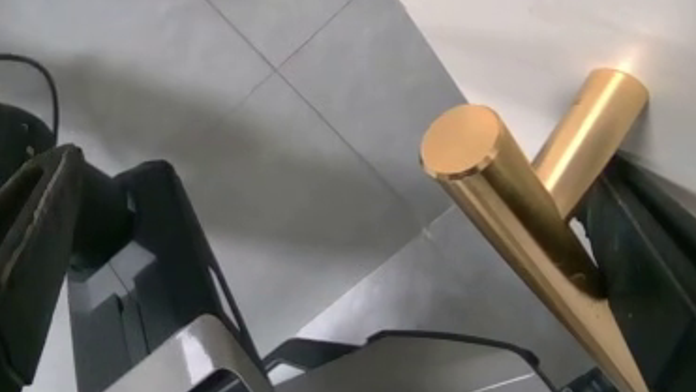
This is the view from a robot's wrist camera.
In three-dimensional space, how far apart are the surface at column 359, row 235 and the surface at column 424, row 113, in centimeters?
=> 19.0 cm
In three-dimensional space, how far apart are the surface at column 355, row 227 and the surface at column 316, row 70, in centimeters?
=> 24.3 cm
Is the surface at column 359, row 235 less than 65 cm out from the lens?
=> no
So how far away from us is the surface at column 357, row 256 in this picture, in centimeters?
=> 84.8 cm
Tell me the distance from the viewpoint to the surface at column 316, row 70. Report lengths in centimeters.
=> 64.6 cm
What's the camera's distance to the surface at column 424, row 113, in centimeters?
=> 72.8 cm
